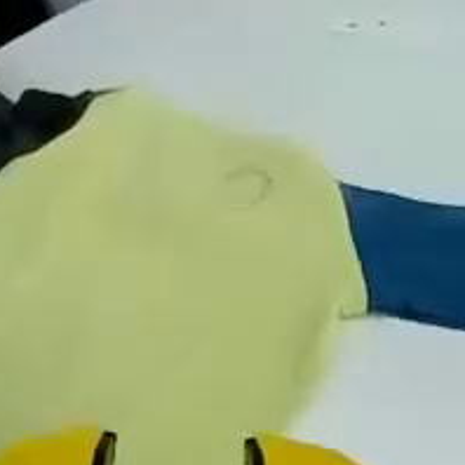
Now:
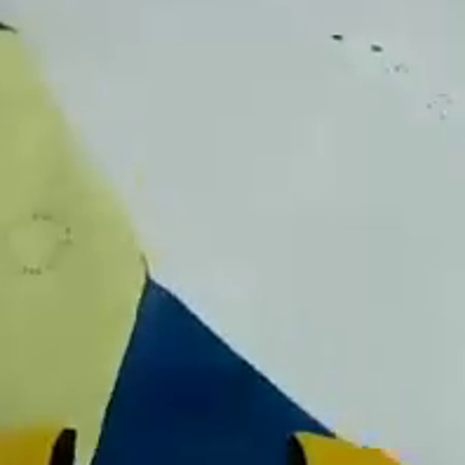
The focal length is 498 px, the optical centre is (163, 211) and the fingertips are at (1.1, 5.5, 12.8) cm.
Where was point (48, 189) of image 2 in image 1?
[226, 158]
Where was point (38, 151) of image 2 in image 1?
[203, 141]
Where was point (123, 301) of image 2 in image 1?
[332, 195]
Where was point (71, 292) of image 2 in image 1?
[289, 207]
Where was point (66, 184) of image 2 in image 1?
[242, 150]
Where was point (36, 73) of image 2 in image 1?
[167, 104]
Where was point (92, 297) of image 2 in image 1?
[310, 203]
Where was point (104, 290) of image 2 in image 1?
[317, 195]
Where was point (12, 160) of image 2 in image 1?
[190, 153]
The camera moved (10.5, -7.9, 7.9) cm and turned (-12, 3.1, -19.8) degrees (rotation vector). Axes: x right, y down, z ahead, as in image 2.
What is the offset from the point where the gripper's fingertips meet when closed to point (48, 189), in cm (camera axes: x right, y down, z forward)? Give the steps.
In image 1: (226, 158)
Lens distortion: small
Without the rotation = (226, 158) rotated by (12, -3.1, 19.8) degrees = (234, 73)
Parallax in x = 234 - 48 = 186 px
Pixels from centre = 234 - 163 = 71 px
Depth = (focal length · move right - pixels from centre · move ahead) / parallax = (498 · 10.5 - 71 · 7.9) / 186 = (5229 - 560.9) / 186 = 4668.1 / 186 = 25.1 cm
Right of the camera = (x - centre x) · depth / focal length = (48 - 163) · 25.1 / 498 = -5.8 cm
Down from the camera = (y - centre y) · depth / focal length = (189 - 211) · 25.1 / 498 = -1.1 cm
Offset = (right, down, depth) - fingertips = (-5.8, -1.1, 25.1) - (1.1, 5.5, 12.8) = (-6.9, -6.6, 12.3) cm
Between the fingers? no
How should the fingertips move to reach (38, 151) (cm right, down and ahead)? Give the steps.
In image 1: (203, 141)
Lens distortion: small
Without the rotation = (203, 141) rotated by (12, -3.1, 19.8) degrees = (218, 47)
Parallax in x = 218 - 38 = 180 px
Pixels from centre = 218 - 163 = 55 px
Depth = (focal length · move right - pixels from centre · move ahead) / parallax = (498 · 10.5 - 55 · 7.9) / 180 = (5229 - 434.5) / 180 = 4794.5 / 180 = 26.6 cm
Right of the camera ≈ -6.9 cm
Down from the camera ≈ -3.3 cm
Offset = (right, down, depth) - fingertips = (-6.9, -3.3, 26.6) - (1.1, 5.5, 12.8) = (-8.0, -8.8, 13.8) cm
Between the fingers? no
